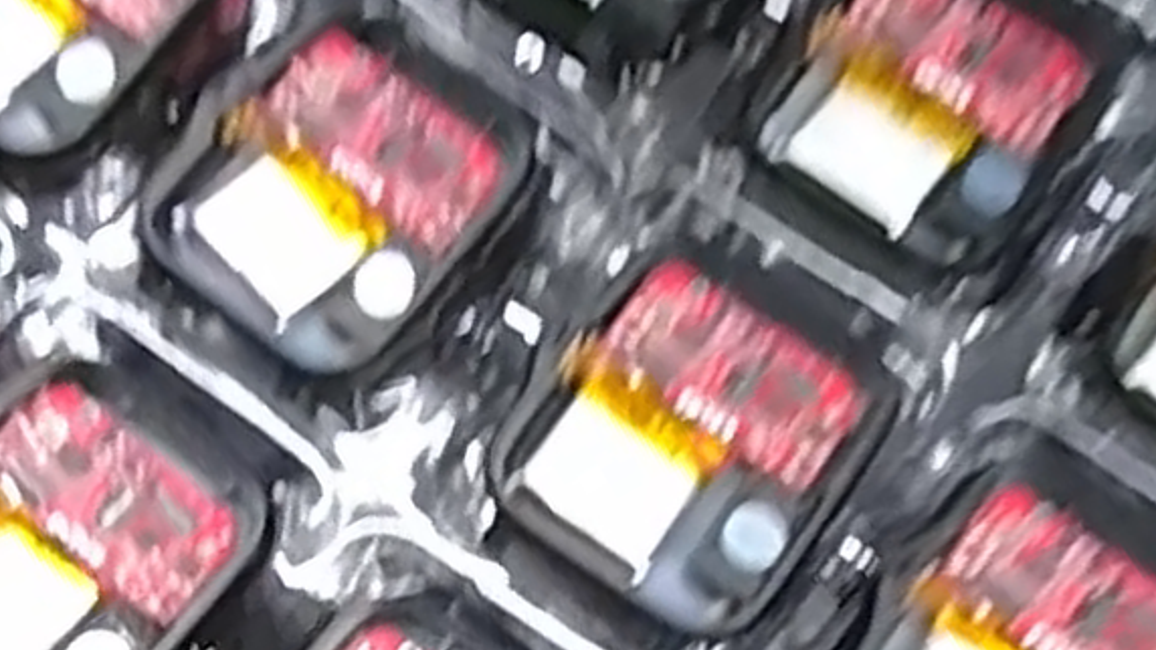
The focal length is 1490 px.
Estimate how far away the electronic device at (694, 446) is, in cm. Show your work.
Edges: (771, 281), (569, 564)
Physical size ≈ 4.1 cm
Size in pixels = √((771 - 569)² + (564 - 281)²) = 348 px
Distance = focal length · physical size / size in pixels = 1490 · 4.1 / 348 = 17.6 cm
